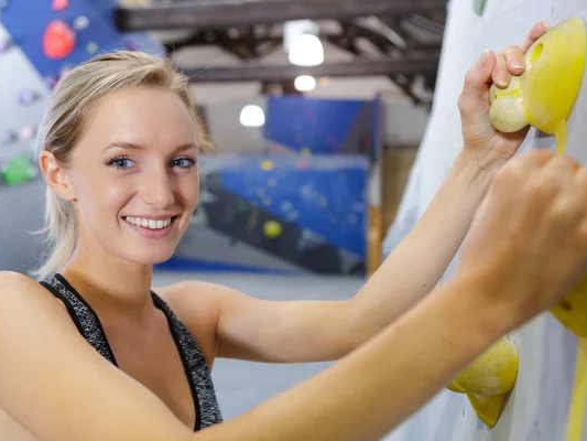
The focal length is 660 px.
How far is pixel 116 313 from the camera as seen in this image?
1.01 metres

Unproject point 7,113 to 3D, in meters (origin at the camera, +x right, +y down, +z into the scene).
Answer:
(-1.72, -0.64, 3.98)

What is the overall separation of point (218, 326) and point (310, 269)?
20.7 feet

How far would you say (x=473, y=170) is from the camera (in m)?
0.85

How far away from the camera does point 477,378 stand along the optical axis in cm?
79

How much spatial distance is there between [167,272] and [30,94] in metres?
3.49

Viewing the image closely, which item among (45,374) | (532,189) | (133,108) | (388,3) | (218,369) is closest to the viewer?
(532,189)

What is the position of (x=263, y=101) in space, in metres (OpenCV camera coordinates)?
(-0.34, -1.35, 7.54)

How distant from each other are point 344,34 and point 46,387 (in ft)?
26.6

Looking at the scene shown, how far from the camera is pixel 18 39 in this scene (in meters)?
3.94

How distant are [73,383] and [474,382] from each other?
460 millimetres

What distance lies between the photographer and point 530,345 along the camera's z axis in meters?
0.77

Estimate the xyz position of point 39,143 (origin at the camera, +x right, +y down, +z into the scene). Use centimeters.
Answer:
(-41, -12, 107)

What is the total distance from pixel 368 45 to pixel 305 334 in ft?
28.4

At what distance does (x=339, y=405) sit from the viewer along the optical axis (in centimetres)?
50

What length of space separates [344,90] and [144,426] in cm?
855

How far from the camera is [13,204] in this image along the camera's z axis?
162 inches

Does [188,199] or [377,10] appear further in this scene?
[377,10]

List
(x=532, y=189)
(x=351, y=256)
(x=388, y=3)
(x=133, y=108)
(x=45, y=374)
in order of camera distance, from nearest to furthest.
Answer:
1. (x=532, y=189)
2. (x=45, y=374)
3. (x=133, y=108)
4. (x=388, y=3)
5. (x=351, y=256)

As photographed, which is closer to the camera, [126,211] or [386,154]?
[126,211]

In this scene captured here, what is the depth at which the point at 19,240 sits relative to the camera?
408 centimetres

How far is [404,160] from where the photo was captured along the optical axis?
8.05m

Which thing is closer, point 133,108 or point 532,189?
point 532,189
